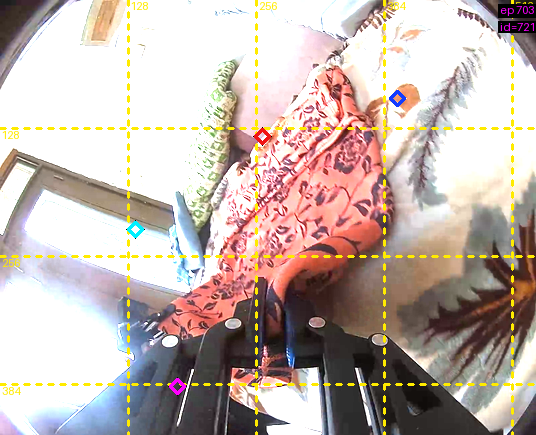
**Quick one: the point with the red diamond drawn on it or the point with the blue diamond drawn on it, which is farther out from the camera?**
The point with the red diamond drawn on it.

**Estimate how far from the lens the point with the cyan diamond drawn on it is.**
123.8 cm.

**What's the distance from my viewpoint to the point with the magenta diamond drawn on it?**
4.8 cm.

